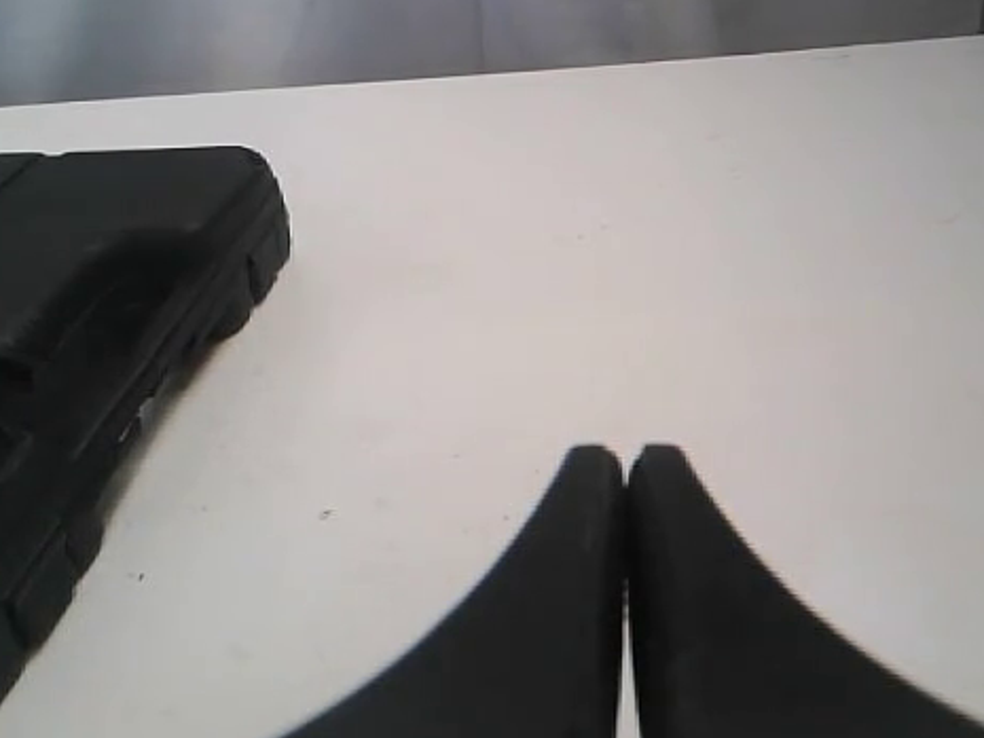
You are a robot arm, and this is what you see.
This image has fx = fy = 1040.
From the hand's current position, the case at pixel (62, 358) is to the left.
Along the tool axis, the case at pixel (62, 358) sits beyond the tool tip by 249mm.
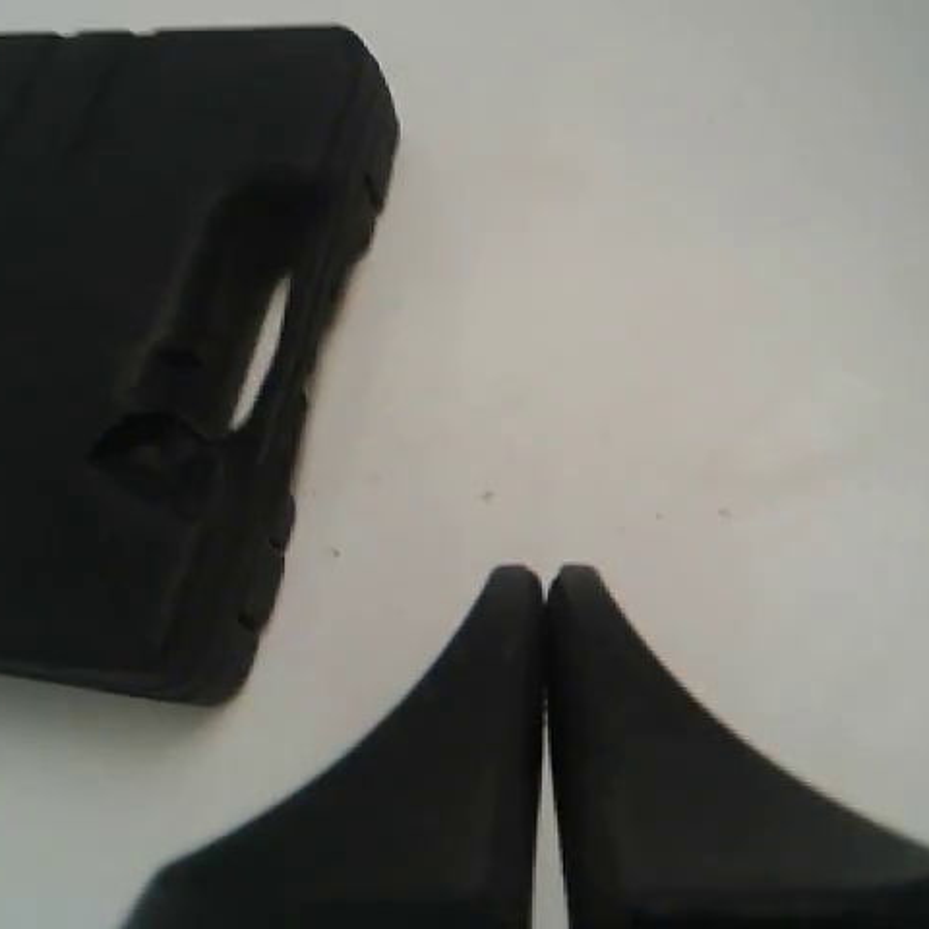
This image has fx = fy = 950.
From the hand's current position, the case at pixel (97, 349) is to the left.
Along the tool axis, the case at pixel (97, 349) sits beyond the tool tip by 233mm.
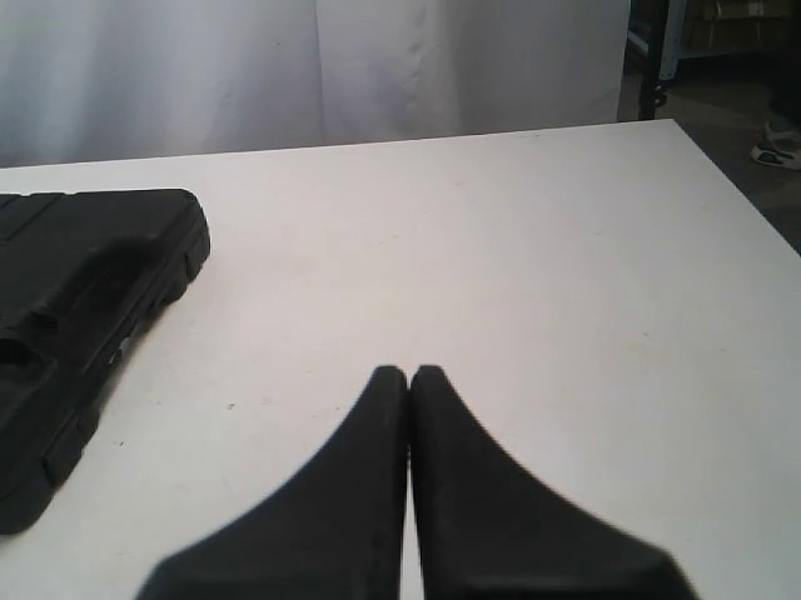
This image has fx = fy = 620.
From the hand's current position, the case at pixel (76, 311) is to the left.
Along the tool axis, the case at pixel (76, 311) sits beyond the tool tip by 251mm.
